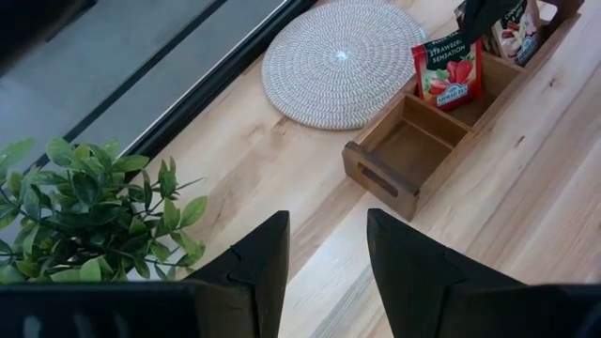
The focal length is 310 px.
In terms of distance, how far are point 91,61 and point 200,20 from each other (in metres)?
0.74

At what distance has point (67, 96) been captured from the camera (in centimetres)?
180.6

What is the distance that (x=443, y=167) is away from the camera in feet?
0.79

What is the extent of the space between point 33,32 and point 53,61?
0.37 meters

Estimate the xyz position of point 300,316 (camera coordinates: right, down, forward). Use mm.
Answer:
(-2, 126, 264)

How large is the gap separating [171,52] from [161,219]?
179.8 cm

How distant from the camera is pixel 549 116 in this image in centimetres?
28.9

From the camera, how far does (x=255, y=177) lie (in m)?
0.33

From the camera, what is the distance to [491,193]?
10.73 inches

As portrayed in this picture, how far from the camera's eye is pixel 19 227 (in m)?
0.20

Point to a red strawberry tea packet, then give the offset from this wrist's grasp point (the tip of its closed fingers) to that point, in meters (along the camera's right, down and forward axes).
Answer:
[449, 69], offset (0.124, -0.112, 0.166)

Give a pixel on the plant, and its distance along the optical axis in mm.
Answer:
(84, 207), 210 mm

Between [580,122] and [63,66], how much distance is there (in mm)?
2515

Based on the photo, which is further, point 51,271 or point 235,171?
point 235,171

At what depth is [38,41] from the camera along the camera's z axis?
2.13 meters

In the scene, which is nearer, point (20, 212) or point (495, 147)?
point (20, 212)

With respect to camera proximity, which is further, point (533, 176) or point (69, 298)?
point (533, 176)

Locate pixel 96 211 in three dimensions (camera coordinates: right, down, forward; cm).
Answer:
(-14.6, 2.8, 21.5)

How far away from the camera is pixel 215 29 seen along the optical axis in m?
1.74
